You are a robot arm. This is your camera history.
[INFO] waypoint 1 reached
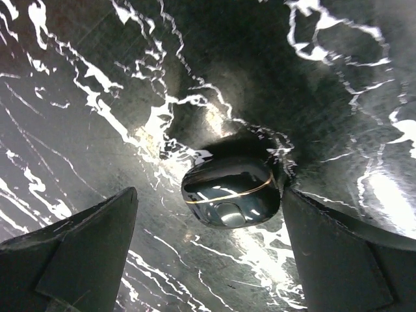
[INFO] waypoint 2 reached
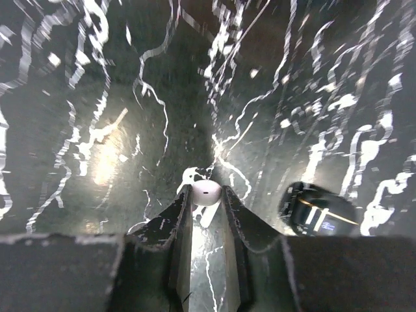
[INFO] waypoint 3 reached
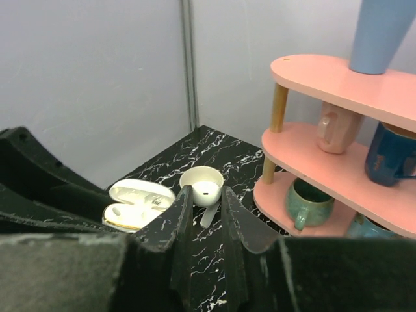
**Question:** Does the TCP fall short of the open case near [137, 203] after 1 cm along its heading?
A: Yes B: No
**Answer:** A

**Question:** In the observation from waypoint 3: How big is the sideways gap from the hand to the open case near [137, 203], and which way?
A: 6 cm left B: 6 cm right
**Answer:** A

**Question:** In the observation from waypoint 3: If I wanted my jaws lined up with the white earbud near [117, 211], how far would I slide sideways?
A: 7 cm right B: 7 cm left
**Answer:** B

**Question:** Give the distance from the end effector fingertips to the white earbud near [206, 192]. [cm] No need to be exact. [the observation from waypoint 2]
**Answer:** 1 cm

